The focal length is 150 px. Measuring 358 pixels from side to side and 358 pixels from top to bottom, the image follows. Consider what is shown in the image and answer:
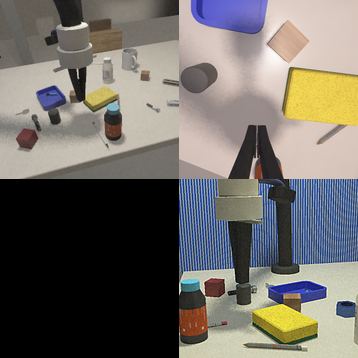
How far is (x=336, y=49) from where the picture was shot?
8.60 inches

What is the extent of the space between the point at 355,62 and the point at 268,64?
125 millimetres

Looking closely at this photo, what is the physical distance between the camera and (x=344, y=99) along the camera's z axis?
0.209 metres

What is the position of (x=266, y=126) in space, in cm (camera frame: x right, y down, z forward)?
(-0.3, 6.0, 24.8)

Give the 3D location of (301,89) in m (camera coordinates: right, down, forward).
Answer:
(0.044, 0.000, 0.203)

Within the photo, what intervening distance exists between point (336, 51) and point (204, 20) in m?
0.178

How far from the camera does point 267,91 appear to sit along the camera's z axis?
0.759 ft

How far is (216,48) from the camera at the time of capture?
0.211 metres

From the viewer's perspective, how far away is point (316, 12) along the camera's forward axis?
204 mm

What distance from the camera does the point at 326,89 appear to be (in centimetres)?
20.4

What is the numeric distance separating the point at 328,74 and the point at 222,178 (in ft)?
3.854

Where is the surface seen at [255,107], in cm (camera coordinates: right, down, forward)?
(-2.1, 2.9, 23.8)

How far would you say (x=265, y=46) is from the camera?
8.38 inches

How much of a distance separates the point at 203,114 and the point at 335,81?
7.80 inches

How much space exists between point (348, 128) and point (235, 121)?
0.185 m

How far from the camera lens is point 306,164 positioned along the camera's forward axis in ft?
0.894

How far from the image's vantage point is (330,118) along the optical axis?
0.217 metres
